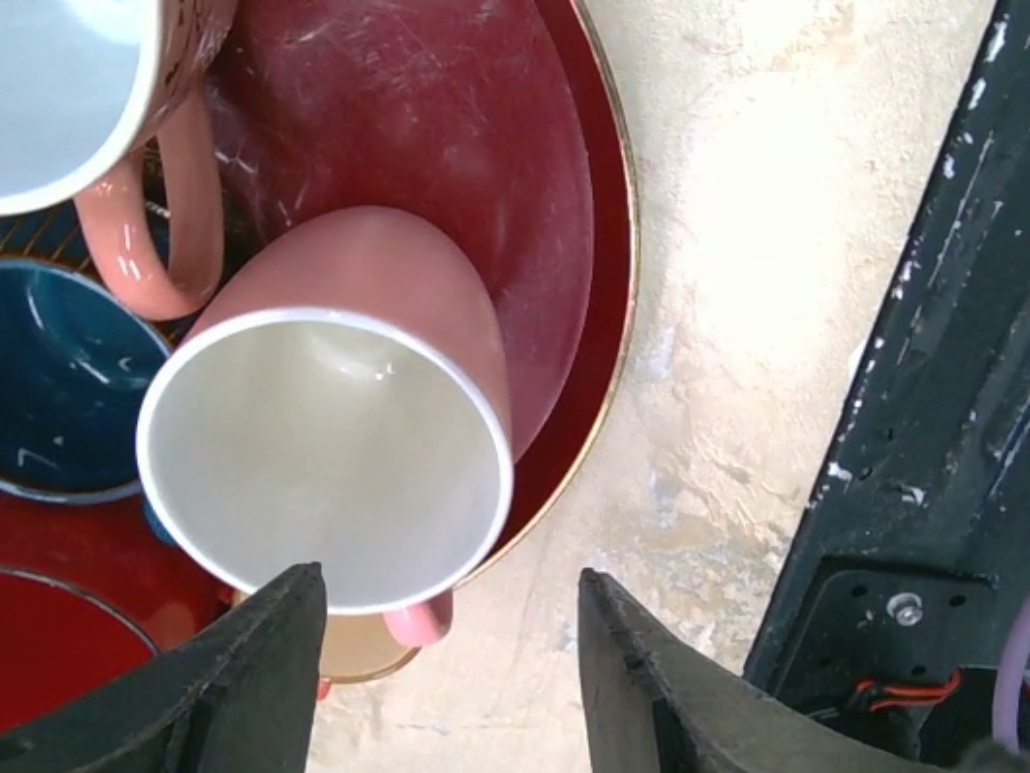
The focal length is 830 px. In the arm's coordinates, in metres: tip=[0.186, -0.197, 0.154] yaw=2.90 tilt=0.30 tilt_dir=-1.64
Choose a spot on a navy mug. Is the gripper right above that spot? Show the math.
Navy mug: at (28, 361)
Going straight down, the gripper lands at: (471, 428)
Gap right in the image ≈ -0.139 m
Gap up in the image ≈ -0.013 m (measured in the arm's xy plane; from this camera angle, the point appears above the landing spot)
Image right, in the arm's axes = (cos(yaw), sin(yaw)) = (cos(2.90), sin(2.90)) = (-0.971, 0.239)
Image up, in the arm's axes = (-sin(yaw), cos(yaw)) = (-0.239, -0.971)
Move = gap right * image right + gap up * image up = -0.139 * (-0.971, 0.239) + (-0.013) * (-0.239, -0.971) = (0.138, -0.021) m
Goal = tip + move = (0.186, -0.197) + (0.138, -0.021) = (0.324, -0.218) m
Distance to move = sqrt(0.138^2 + (-0.021)^2) = 0.140 m
Lined up (within 0.02 m)? 0.140 >= 0.02, so no
